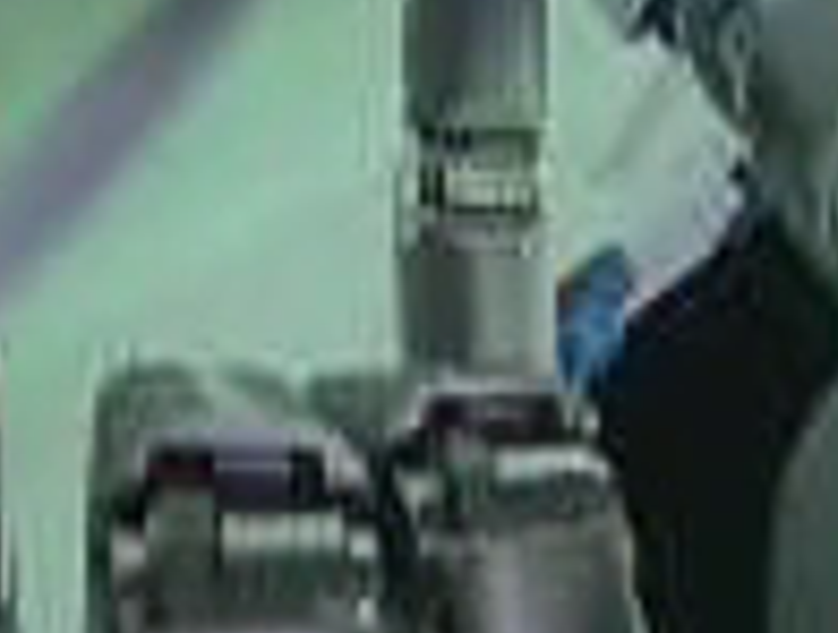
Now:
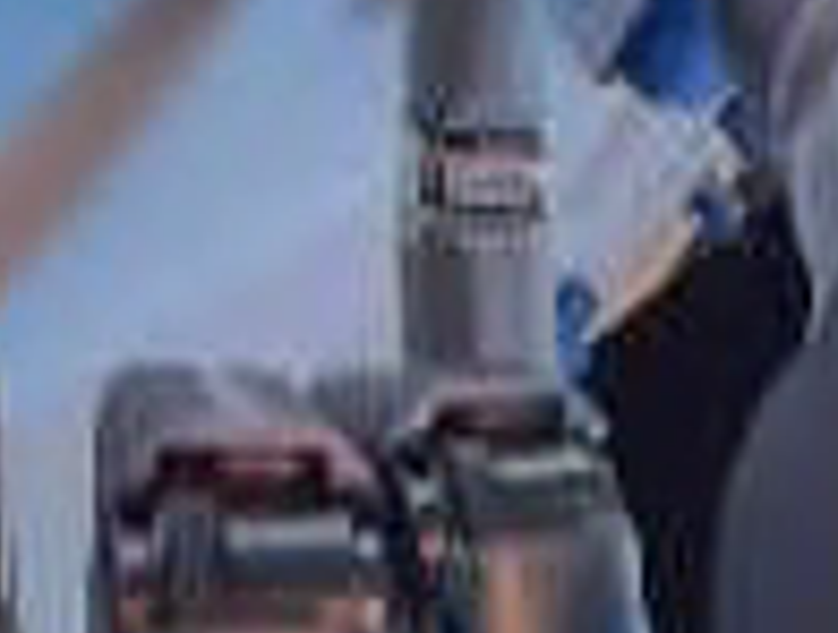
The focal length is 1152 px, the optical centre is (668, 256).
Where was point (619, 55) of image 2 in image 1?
[648, 13]
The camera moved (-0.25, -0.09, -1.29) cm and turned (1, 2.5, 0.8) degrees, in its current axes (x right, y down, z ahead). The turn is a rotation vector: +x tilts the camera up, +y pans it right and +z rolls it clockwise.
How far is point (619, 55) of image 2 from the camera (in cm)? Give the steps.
Match in image 1: (648, 13)
Lens distortion: too large to triangulate
Estimated depth ≈ 18.7 cm
